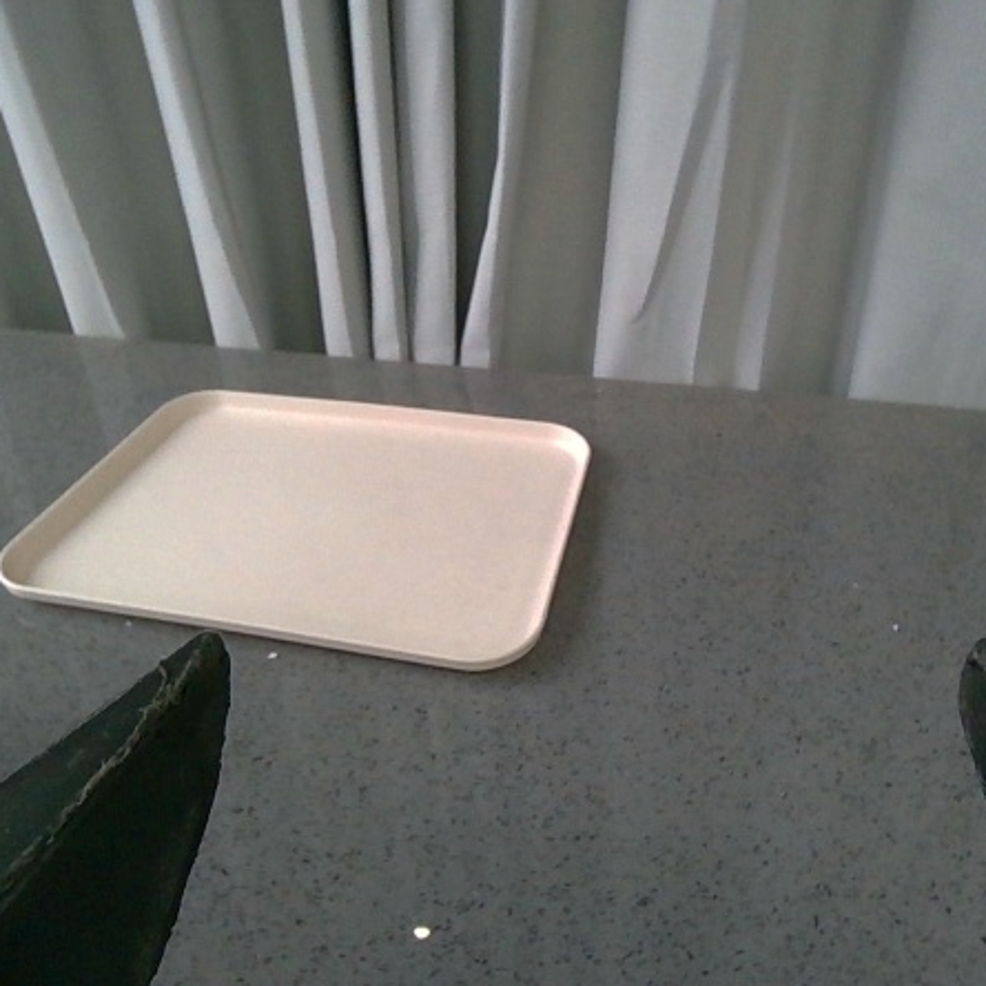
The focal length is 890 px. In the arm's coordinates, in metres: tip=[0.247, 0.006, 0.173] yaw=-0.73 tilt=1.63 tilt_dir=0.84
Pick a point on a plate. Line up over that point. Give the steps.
Plate: pixel (304, 524)
Spot straight below the gripper: below the image
Gap right in the image ≈ -0.143 m
Gap up in the image ≈ 0.371 m
Image right, in the arm's axes = (cos(yaw), sin(yaw)) = (cos(-0.73), sin(-0.73)) = (0.745, -0.667)
Image up, in the arm's axes = (-sin(yaw), cos(yaw)) = (0.667, 0.745)
Move = gap right × image right + gap up × image up = -0.143 × (0.745, -0.667) + 0.371 × (0.667, 0.745) = (0.141, 0.372) m
Goal = tip + move = (0.247, 0.006) + (0.141, 0.372) = (0.388, 0.378) m
Length of the move = √(0.141² + 0.372²) = 0.398 m
Already lined up (within 0.02 m)? 0.398 ≥ 0.02, so no
